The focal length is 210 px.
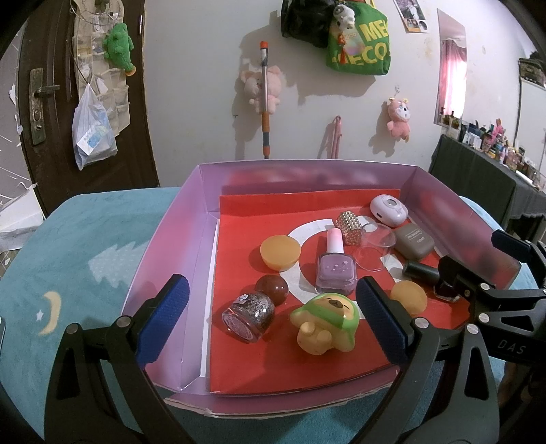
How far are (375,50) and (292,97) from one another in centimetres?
49.9

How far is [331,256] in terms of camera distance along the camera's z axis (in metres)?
0.181

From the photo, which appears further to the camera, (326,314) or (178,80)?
(178,80)

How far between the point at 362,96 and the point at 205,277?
116.4cm

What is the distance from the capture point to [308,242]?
0.226 metres

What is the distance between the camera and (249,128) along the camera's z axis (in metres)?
1.051

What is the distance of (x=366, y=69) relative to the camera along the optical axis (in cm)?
73.3

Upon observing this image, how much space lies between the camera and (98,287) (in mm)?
159

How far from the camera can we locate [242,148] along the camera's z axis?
1.118 metres

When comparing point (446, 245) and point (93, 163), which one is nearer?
point (446, 245)

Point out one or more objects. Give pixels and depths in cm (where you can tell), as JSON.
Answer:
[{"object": "purple box", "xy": [163, 239], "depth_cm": 13.8}, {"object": "door", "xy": [44, 102]}, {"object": "studded ring", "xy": [348, 226]}, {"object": "glitter polish bottle", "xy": [248, 315], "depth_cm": 12.6}, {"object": "dark red ball", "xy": [273, 290], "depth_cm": 15.0}, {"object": "purple polish bottle", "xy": [334, 266], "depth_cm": 17.0}]

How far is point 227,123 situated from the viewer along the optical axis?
1031 millimetres

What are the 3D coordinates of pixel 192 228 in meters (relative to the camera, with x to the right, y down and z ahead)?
(-0.078, 0.010, 0.201)

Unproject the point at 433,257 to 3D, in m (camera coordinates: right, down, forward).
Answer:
(0.196, 0.047, 0.195)

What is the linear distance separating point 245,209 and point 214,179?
0.052 metres

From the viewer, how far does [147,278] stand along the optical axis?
10.7cm

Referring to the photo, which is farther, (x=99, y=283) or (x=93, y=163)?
(x=93, y=163)

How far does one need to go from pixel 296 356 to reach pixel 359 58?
1.056 metres
